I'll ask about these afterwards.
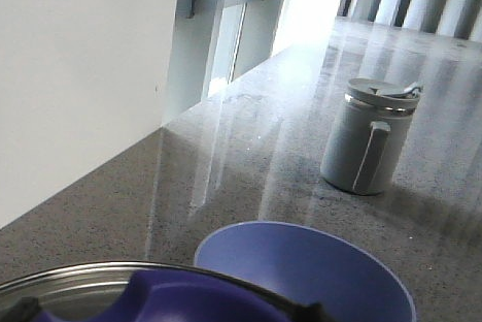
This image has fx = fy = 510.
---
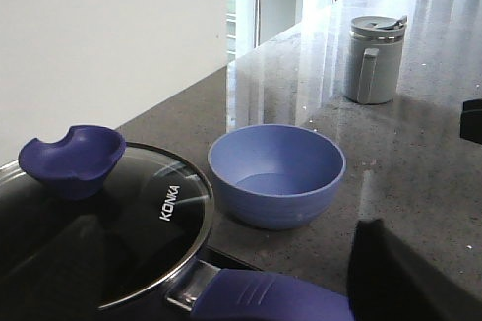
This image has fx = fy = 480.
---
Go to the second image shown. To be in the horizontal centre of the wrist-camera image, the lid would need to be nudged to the right.
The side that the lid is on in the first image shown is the right.
